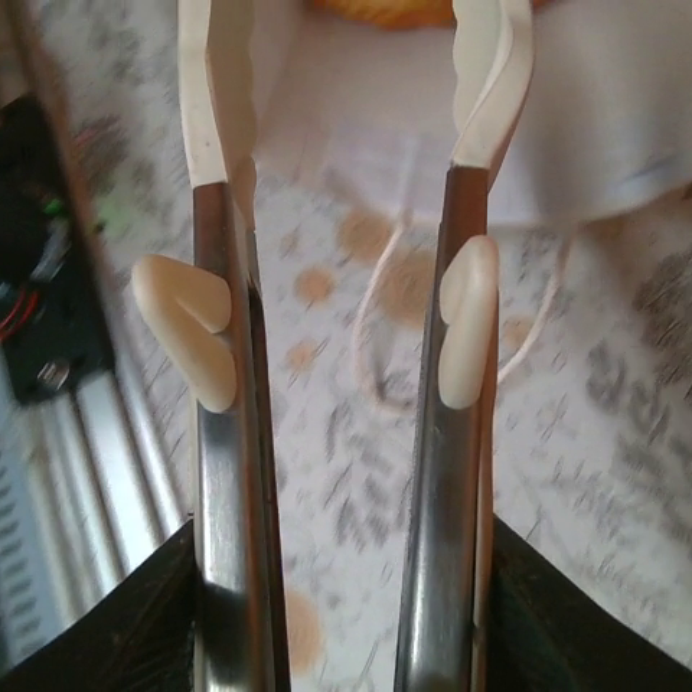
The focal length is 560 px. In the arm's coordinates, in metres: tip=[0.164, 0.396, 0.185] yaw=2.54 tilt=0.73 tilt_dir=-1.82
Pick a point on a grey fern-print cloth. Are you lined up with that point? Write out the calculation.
Grey fern-print cloth: pixel (640, 438)
Where the gripper would land, going straight down: (339, 539)
Gap right in the picture: about 0.082 m
Gap up in the picture: about 0.022 m
Picture right, in the arm's axes = (cos(yaw), sin(yaw)) = (cos(2.54), sin(2.54)) = (-0.824, 0.566)
Picture up, in the arm's axes = (-sin(yaw), cos(yaw)) = (-0.566, -0.824)
Move = gap right * picture right + gap up * picture up = 0.082 * (-0.824, 0.566) + 0.022 * (-0.566, -0.824) = (-0.080, 0.028) m
Goal = tip + move = (0.164, 0.396) + (-0.080, 0.028) = (0.084, 0.424) m
Distance to move = sqrt((-0.080)^2 + 0.028^2) = 0.085 m
Lined up (within 0.02 m)? 0.085 >= 0.02, so no
